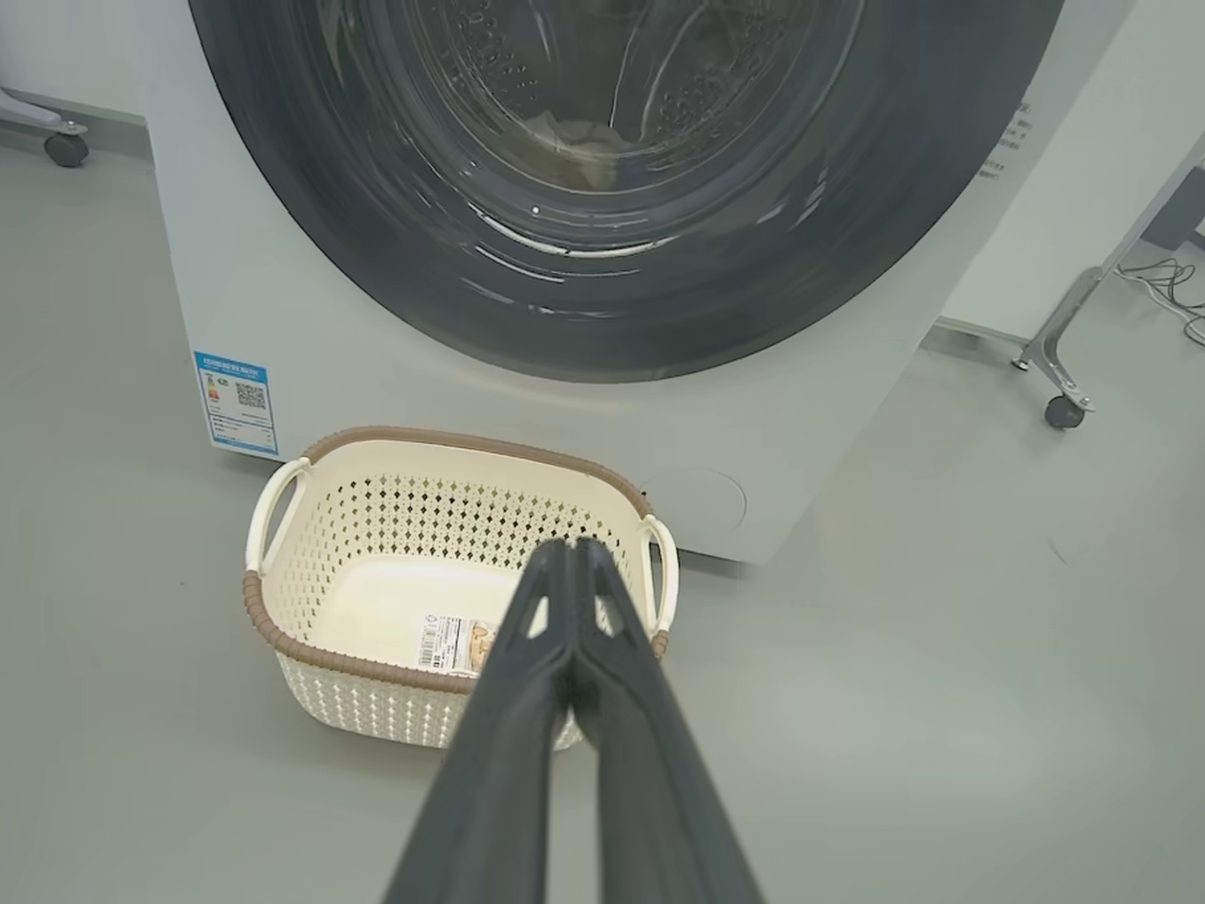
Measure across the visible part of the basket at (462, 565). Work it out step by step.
Real span ≈ 23.9 cm
Opposite edges: (434, 746), (482, 439)
Apparent span = √((482 - 434)² + (746 - 439)²) = 311 px
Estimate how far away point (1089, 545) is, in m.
0.850
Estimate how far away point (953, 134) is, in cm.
35.5
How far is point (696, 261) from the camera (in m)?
0.435
